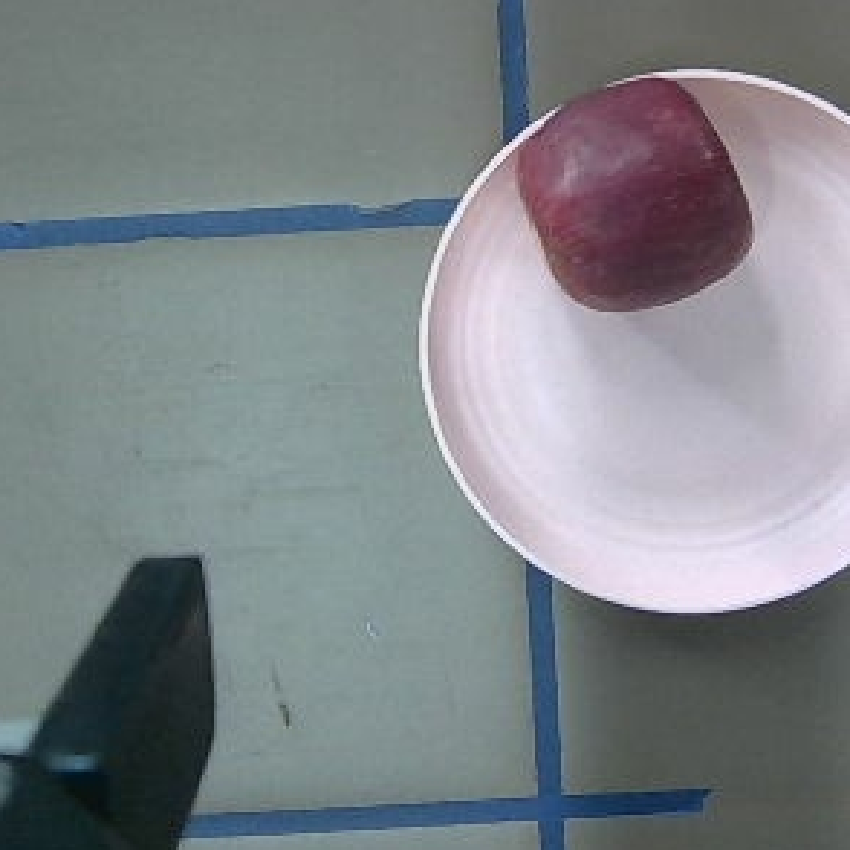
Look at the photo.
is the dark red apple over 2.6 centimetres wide yes
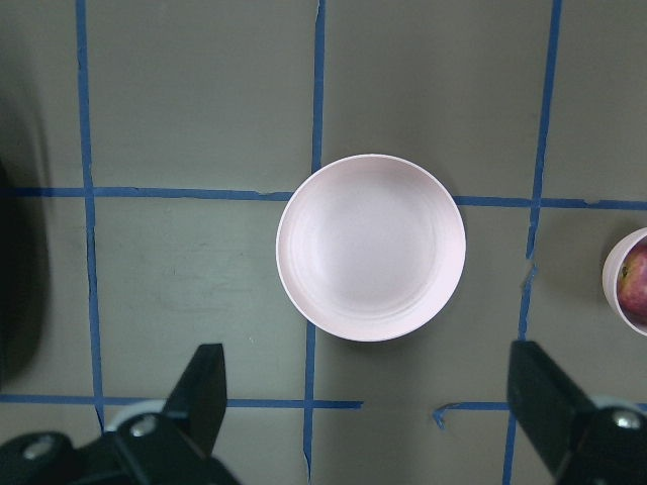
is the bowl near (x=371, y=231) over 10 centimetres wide yes
